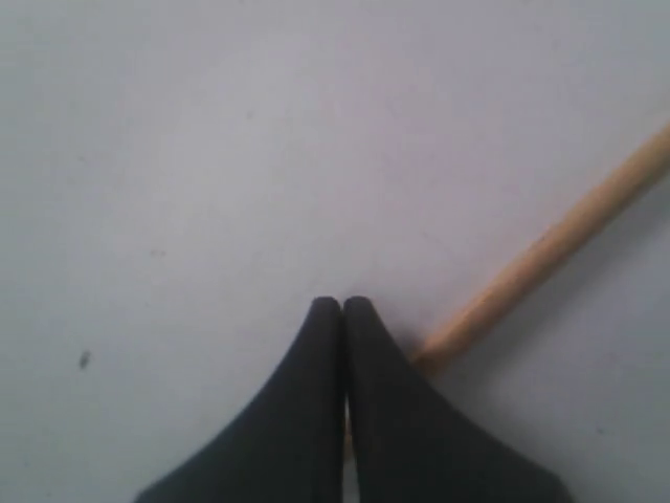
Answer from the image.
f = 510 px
Depth of the spot at pixel (164,209) minus depth of the spot at pixel (484,375)? [cm] A rough figure will do.
2 centimeters
Let me know the depth of the spot at pixel (523,371).
A) 12 centimeters
B) 20 centimeters
A
Please give distance of the spot at pixel (506,155) from the spot at pixel (164,209).
A) 13 centimeters
B) 9 centimeters
B
Please tell me the depth of the spot at pixel (506,155) as seen from the camera.
A) 13 centimeters
B) 9 centimeters
A
Please determine how far apart the spot at pixel (562,430) and the spot at pixel (484,375) are.
A) 2 centimeters
B) 1 centimeter
A
